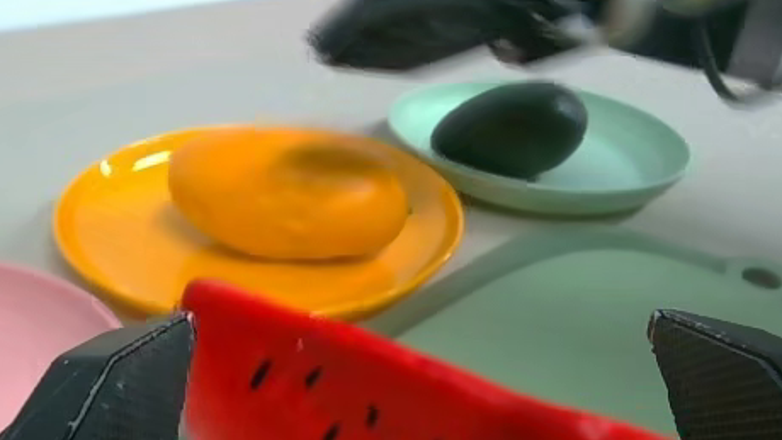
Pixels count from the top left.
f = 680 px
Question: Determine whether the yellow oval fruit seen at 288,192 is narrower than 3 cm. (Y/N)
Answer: N

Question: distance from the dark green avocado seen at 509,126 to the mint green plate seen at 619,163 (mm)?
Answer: 92 mm

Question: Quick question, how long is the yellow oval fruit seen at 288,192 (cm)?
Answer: 10.6 cm

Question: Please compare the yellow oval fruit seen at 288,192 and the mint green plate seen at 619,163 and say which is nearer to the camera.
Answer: the yellow oval fruit

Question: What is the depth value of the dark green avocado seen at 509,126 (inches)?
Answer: 15.3 in

